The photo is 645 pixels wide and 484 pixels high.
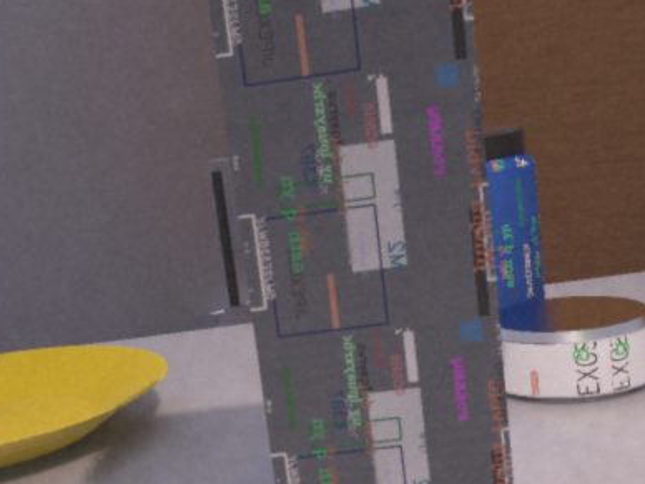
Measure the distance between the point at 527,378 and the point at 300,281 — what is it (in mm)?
299

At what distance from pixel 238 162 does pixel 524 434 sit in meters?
0.282

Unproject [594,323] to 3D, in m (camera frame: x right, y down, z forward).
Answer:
(0.129, 0.039, 0.514)

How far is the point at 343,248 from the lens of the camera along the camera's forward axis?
237 millimetres

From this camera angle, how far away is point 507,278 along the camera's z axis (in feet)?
1.896

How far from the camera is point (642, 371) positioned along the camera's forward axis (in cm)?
51.2

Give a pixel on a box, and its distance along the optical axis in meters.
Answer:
(371, 276), 0.238 meters

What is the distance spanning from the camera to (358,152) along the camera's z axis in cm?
23.4

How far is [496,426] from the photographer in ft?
0.800

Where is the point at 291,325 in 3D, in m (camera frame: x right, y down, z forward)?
(-0.007, 0.019, 0.239)

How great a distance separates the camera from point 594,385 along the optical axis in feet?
1.652

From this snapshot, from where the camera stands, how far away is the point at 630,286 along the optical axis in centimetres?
74.6

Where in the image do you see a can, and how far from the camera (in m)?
[579,348], 0.501 m

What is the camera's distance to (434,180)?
9.27 inches
